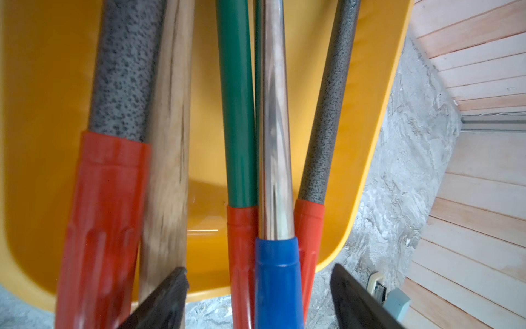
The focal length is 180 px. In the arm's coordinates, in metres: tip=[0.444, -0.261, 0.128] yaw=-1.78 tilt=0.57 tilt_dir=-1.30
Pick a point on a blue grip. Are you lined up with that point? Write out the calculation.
Blue grip: pixel (278, 277)
Where the gripper would land: (241, 250)
Gap right in the image ≈ 0.010 m
Gap up in the image ≈ -0.005 m
Image right, in the arm's axes = (cos(yaw), sin(yaw)) = (cos(-1.78), sin(-1.78)) = (-0.208, -0.978)
Image up, in the arm's axes = (-sin(yaw), cos(yaw)) = (0.978, -0.208)
Move = gap right × image right + gap up × image up = 0.010 × (-0.208, -0.978) + (-0.005) × (0.978, -0.208) = (-0.007, -0.009) m
New position = tip + move = (0.444, -0.261) + (-0.007, -0.009) = (0.437, -0.270) m
Length of the move = √((-0.007)² + (-0.009)²) = 0.011 m
Lined up (within 0.02 m)? 0.011 < 0.02, so yes
